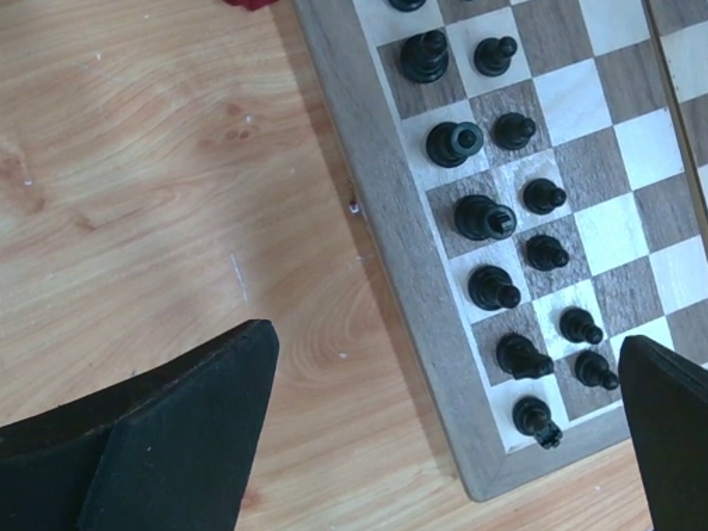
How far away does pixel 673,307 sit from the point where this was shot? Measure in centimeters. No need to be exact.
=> 26 cm
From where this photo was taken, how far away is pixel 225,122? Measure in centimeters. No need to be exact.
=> 27 cm
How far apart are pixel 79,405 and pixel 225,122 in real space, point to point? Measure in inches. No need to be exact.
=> 8 in
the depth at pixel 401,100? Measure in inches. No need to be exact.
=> 10 in
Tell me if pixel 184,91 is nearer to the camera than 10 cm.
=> no
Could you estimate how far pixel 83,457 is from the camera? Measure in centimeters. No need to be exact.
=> 8 cm
